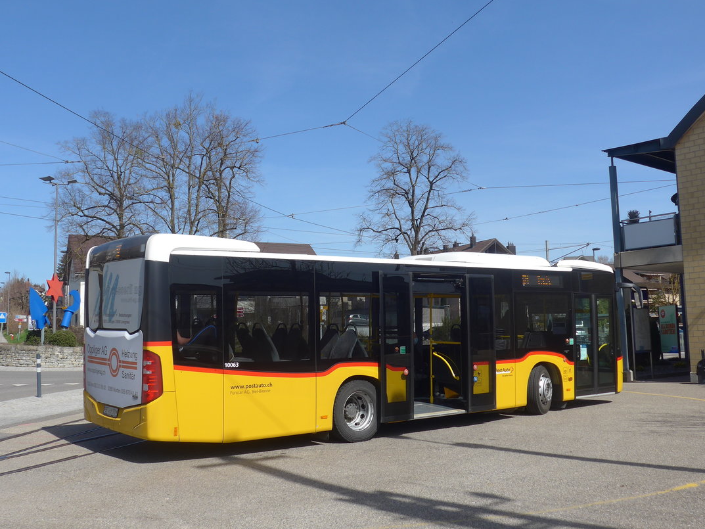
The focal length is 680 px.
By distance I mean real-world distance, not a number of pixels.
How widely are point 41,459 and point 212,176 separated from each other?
32359 mm

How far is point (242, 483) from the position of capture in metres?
7.39

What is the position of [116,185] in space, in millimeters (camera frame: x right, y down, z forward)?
(-14157, -4728, 40642)

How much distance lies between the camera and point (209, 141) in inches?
1570

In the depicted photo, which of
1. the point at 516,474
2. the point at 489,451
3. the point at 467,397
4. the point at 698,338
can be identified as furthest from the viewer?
the point at 698,338

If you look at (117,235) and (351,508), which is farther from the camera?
(117,235)

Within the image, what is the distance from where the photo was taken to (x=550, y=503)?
6.34 meters

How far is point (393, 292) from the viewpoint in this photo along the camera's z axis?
1054 centimetres

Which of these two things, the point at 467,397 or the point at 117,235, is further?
the point at 117,235

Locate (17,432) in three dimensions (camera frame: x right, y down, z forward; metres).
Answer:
(-5.48, 2.75, 11.07)

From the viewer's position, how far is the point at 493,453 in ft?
29.2

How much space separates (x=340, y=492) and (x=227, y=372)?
2503mm

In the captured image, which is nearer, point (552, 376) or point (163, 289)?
point (163, 289)

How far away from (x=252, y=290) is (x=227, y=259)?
55 centimetres

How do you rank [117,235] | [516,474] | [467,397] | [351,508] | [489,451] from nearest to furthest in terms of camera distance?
[351,508] → [516,474] → [489,451] → [467,397] → [117,235]

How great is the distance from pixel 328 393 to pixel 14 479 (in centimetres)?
410

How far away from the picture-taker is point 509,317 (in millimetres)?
12205

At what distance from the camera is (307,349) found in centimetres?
953

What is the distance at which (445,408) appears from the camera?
11.4 metres

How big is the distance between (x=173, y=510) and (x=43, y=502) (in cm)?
140

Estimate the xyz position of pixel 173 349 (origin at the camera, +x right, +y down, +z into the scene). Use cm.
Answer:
(-218, 103, 828)

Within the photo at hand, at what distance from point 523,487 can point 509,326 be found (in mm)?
5451

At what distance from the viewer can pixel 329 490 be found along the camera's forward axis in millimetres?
6960
